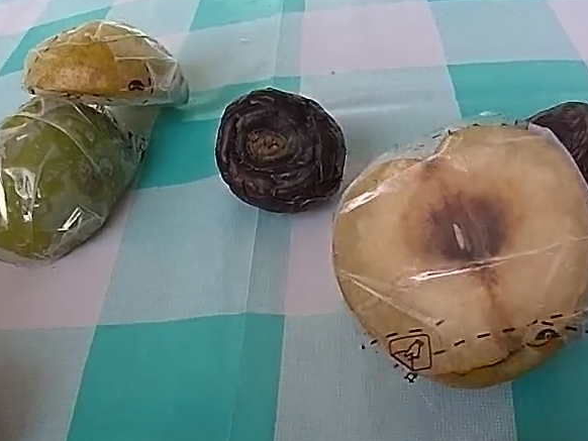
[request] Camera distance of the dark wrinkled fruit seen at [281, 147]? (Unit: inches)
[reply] 6.9 in.
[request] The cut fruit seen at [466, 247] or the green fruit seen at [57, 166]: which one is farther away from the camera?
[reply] The green fruit.
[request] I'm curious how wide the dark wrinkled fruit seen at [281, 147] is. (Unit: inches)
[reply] 1.5 in.
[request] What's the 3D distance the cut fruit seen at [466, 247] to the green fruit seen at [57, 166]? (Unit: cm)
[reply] 13.4 cm.
